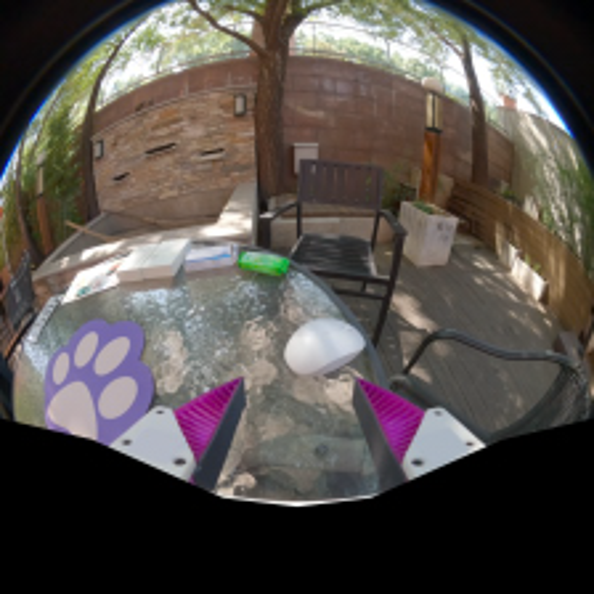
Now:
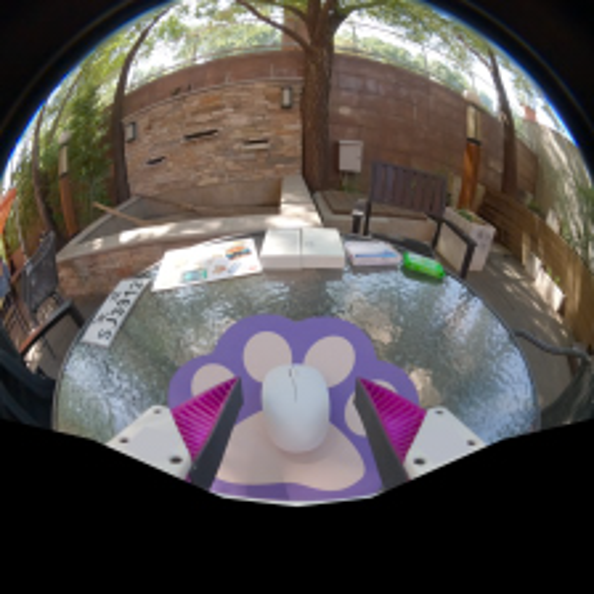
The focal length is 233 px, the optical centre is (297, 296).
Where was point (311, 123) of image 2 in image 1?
[264, 128]
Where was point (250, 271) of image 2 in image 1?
[112, 285]
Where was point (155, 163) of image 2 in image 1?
[120, 179]
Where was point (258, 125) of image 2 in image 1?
[213, 135]
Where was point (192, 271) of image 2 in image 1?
[84, 287]
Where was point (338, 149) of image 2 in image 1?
[293, 153]
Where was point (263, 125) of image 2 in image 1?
[218, 135]
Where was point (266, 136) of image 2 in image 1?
[221, 145]
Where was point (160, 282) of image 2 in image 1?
[67, 297]
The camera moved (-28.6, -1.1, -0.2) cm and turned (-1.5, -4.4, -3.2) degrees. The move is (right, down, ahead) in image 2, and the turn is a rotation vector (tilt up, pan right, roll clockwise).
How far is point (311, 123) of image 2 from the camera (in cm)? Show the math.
Same point in image 1: (264, 128)
Lens distortion: too large to triangulate
Estimated depth ~ 219.8 cm
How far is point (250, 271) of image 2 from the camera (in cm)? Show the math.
Same point in image 1: (112, 285)
Lens distortion: too large to triangulate
Estimated depth ~ 40.8 cm
